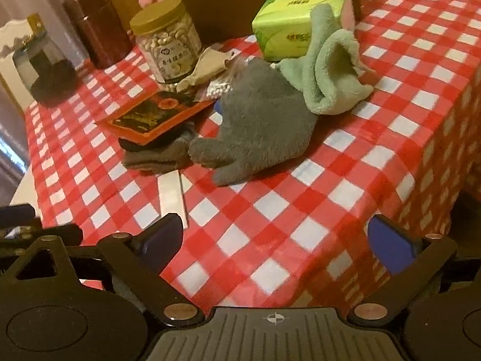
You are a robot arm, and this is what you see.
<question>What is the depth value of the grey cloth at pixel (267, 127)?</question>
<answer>361 millimeters, roughly.</answer>
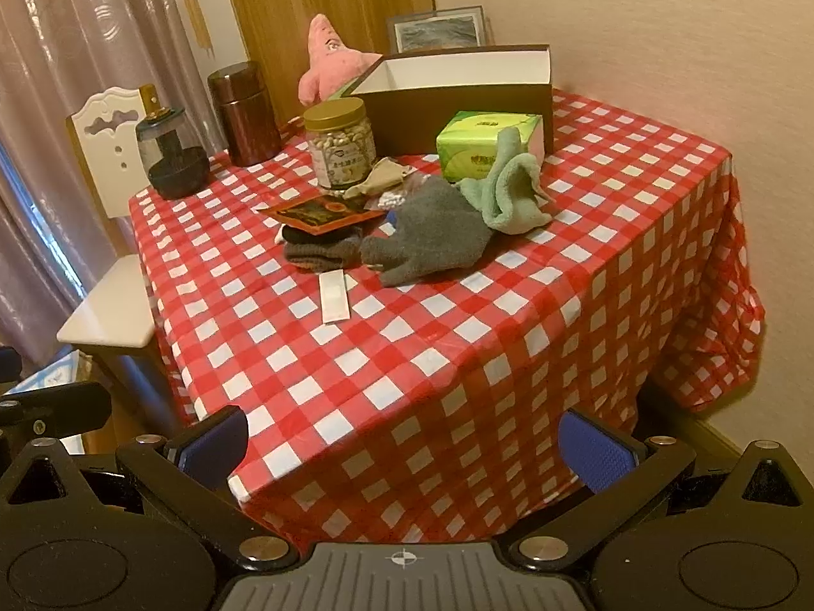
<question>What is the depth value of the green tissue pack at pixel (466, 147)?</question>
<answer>629 millimeters, roughly.</answer>
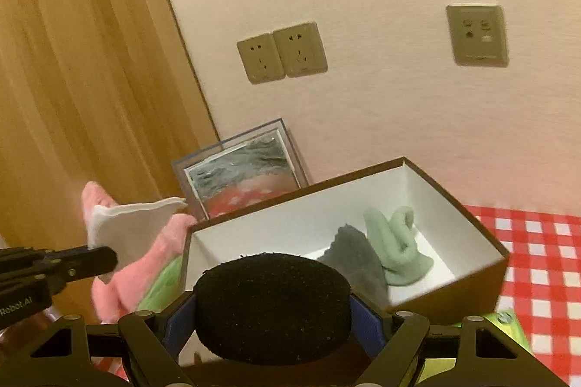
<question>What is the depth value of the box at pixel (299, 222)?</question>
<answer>485 millimeters, roughly.</answer>
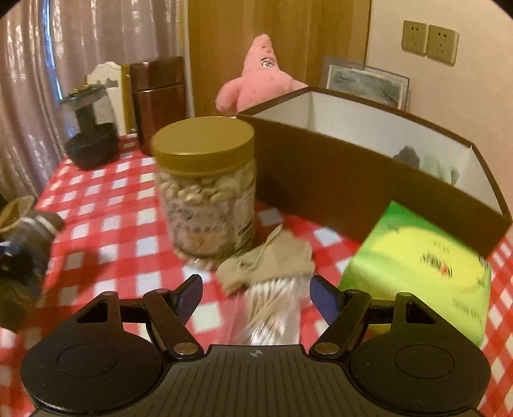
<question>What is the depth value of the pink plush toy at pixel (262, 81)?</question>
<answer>419 millimeters, roughly.</answer>
